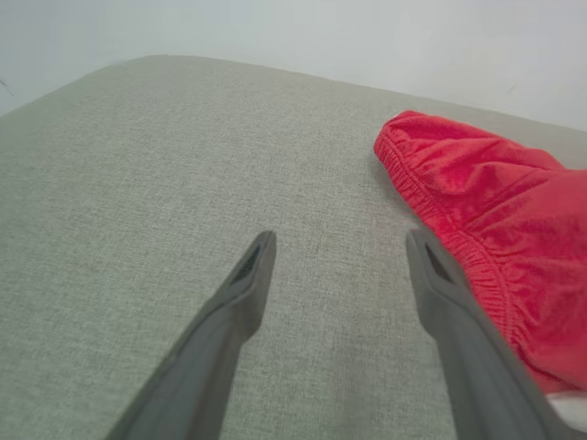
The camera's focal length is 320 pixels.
Q1. So which is further, pixel (545,288) or pixel (528,421)? Format: JSON
A1. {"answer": "pixel (545,288)"}

Q2. Which is closer to where the photo was taken from, pixel (228,244) or pixel (580,74)? Format: JSON
A2. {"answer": "pixel (228,244)"}

Q3. Along the viewing direction, how far away is pixel (155,141), in centimetres? Format: JSON
A3. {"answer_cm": 26.7}

Q4. Is pixel (111,319) more than 8.6 centimetres from where the picture was taken? Format: JSON
A4. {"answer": true}

Q5. What's the distance to pixel (55,114) from the camera position, in centimetres? Format: JSON
A5. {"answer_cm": 30.8}

Q6. In three-dimensional space, how far apart are pixel (111,319) and pixel (545,288), in centimetres? Format: JSON
A6. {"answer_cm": 21.4}

